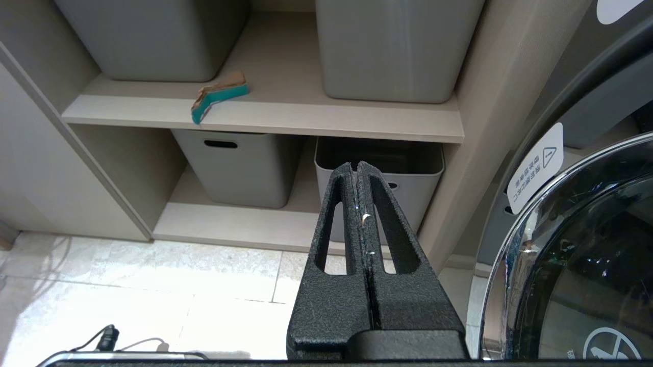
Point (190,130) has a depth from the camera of 0.74 m.
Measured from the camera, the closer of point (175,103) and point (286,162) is point (175,103).
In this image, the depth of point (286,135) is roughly 0.83 m.
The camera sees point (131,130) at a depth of 0.79 m.
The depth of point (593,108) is 0.26 m.
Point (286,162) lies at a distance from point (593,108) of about 0.70 m.
